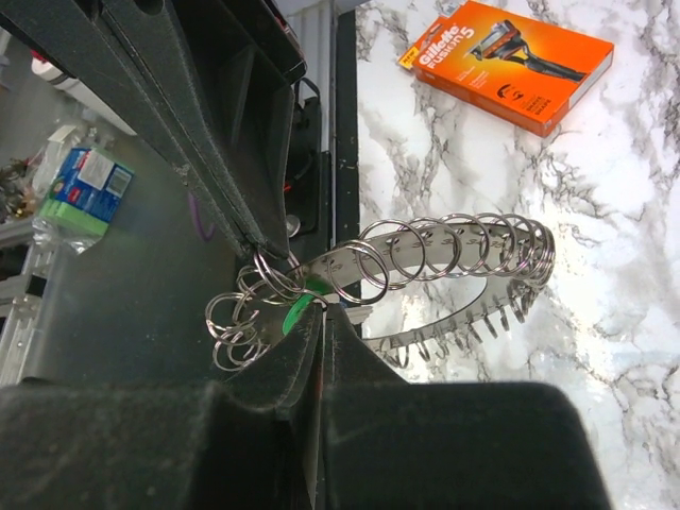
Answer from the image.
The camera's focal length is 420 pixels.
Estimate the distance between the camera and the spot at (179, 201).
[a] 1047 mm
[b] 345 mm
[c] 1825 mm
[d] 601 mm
d
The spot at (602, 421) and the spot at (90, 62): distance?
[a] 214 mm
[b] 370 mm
b
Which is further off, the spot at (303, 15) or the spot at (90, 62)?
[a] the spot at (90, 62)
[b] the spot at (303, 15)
b
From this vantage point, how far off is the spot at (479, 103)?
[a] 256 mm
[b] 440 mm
b
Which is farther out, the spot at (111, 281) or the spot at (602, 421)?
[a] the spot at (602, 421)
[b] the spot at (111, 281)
b
